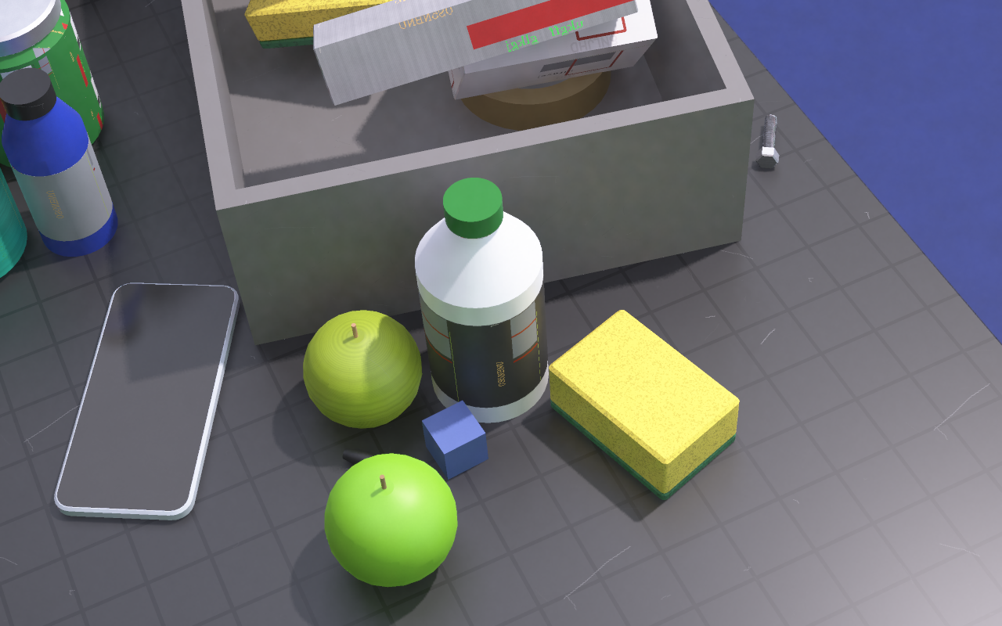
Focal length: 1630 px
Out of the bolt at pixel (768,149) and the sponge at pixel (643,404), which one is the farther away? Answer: bolt
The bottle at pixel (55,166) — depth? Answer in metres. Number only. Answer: 0.951
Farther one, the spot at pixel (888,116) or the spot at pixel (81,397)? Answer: spot at pixel (888,116)
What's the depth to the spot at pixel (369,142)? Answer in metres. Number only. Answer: 1.056
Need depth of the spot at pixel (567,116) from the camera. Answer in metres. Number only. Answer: 1.050
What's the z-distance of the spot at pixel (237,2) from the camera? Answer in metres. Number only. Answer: 1.147
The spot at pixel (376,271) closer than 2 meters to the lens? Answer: yes
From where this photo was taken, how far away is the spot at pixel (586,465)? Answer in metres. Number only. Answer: 0.898
